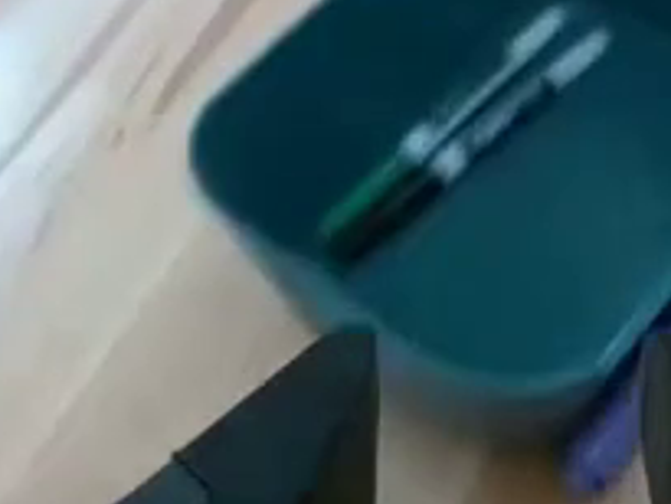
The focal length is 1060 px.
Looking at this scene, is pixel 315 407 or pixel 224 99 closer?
pixel 315 407

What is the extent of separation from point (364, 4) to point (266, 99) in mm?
50

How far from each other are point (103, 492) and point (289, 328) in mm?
80

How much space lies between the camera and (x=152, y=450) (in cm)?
35.7

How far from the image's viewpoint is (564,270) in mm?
363

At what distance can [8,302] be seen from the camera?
1.303 feet

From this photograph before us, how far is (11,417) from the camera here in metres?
0.372

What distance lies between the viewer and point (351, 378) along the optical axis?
0.300ft

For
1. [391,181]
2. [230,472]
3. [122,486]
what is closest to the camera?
[230,472]

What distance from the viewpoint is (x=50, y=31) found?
0.471m

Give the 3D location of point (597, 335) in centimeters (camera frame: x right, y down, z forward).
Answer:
(8.7, 2.8, 34.8)

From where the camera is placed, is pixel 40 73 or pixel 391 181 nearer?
pixel 391 181

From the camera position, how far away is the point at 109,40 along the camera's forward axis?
0.461m

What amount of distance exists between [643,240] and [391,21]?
11.7 centimetres

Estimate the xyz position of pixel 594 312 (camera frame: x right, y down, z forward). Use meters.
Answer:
(0.087, 0.020, 0.352)

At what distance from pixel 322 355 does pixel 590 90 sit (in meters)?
0.326

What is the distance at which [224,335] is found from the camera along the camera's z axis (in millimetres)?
376

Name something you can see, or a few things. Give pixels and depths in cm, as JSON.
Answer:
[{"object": "teal bin", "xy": [541, 139], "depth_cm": 39.2}]
